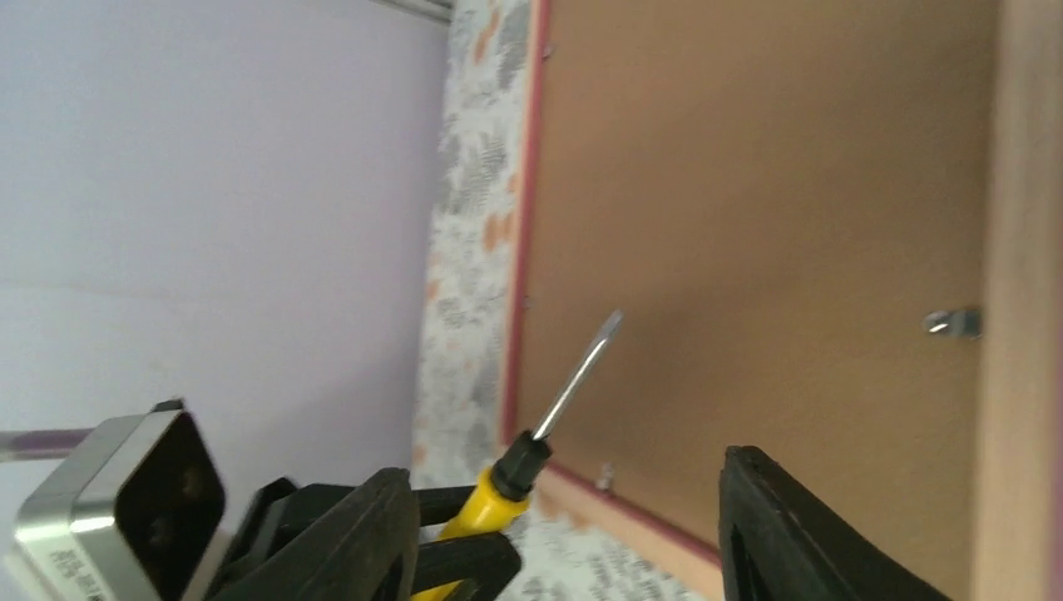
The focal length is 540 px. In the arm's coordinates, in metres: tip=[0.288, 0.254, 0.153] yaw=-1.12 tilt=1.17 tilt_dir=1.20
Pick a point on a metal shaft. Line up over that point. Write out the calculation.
Metal shaft: pixel (544, 431)
Spot straight below the gripper: (928, 484)
Error right in the image ≈ -0.059 m
Error up in the image ≈ 0.016 m
Image right, in the arm's axes = (cos(yaw), sin(yaw)) = (cos(-1.12), sin(-1.12)) = (0.436, -0.900)
Image up, in the arm's axes = (-sin(yaw), cos(yaw)) = (0.900, 0.436)
Move = error right * image right + error up * image up = -0.059 * (0.436, -0.900) + 0.016 * (0.900, 0.436) = (-0.011, 0.060) m
New position = tip + move = (0.288, 0.254) + (-0.011, 0.060) = (0.277, 0.314) m
Length of the move = sqrt((-0.011)^2 + 0.060^2) = 0.061 m
Lined up to begin with (within 0.02 m)? 0.061 >= 0.02, so no
